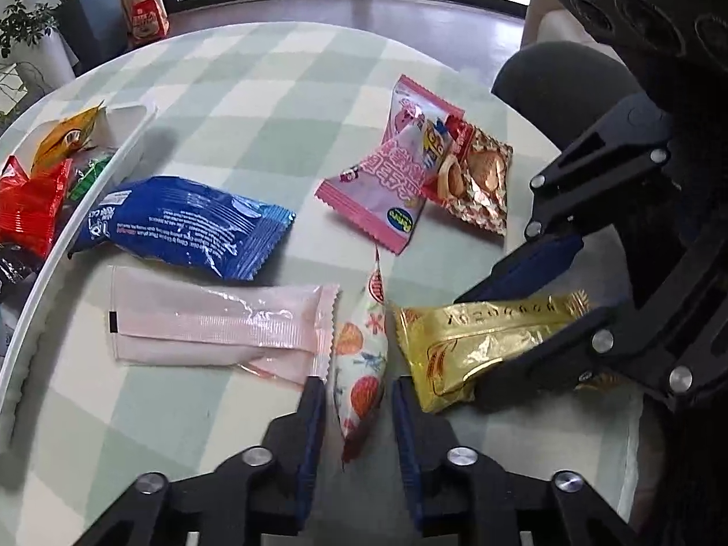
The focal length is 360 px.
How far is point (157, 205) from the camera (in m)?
0.17
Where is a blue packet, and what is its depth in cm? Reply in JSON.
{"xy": [167, 218], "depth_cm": 16.5}
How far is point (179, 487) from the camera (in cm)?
7.0
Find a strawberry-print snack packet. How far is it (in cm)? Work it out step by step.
Position in the image: (360, 364)
Endpoints: (335, 355), (386, 357)
Size in pixels = sqrt((386 - 335)**2 + (357 - 355)**2) = 51 px
Real size ~ 2.0 cm
Depth = focal length * real size / size in pixels = 360 * 2.0 / 51 = 14.1 cm
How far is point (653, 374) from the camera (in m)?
0.09
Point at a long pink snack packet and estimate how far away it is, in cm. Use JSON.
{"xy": [161, 320], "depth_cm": 16.1}
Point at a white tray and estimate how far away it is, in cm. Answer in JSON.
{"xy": [123, 124], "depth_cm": 22.5}
